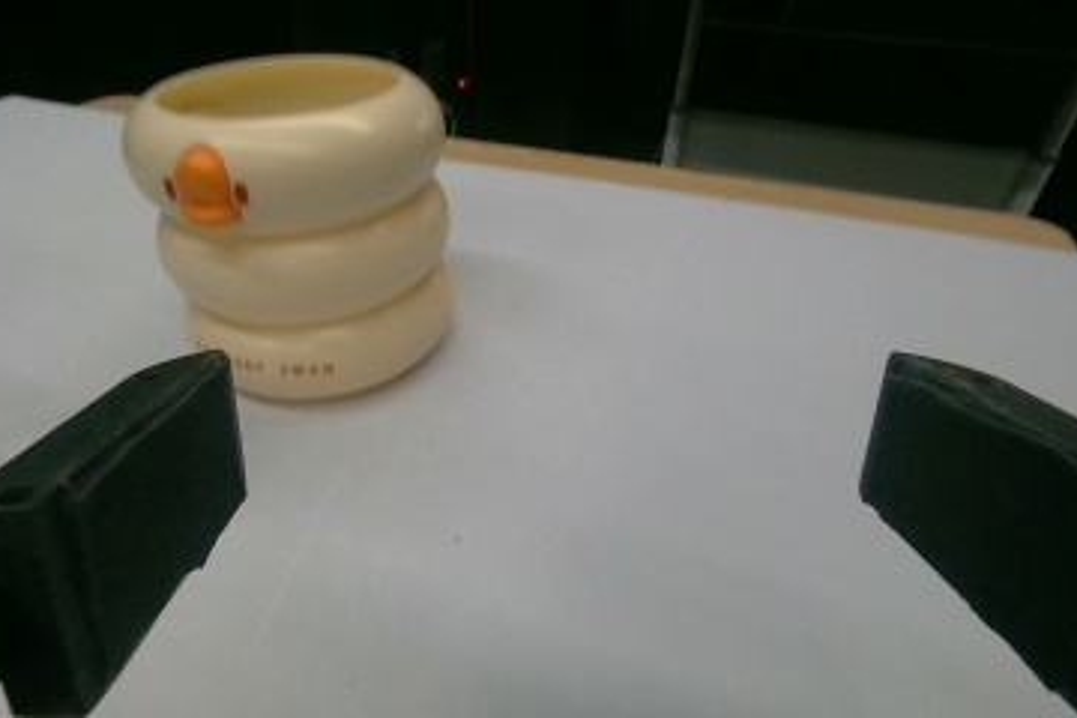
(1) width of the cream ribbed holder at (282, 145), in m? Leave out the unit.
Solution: 0.094
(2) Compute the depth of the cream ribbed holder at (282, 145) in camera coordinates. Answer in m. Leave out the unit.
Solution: 0.177
